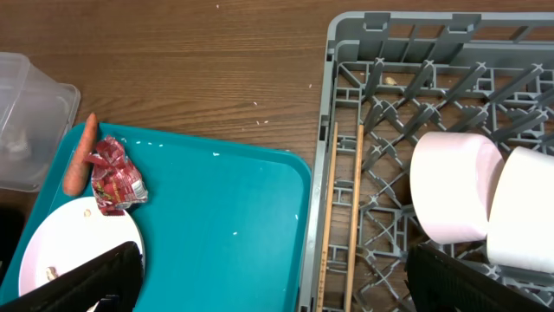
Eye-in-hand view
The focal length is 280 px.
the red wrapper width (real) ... 6.2 centimeters
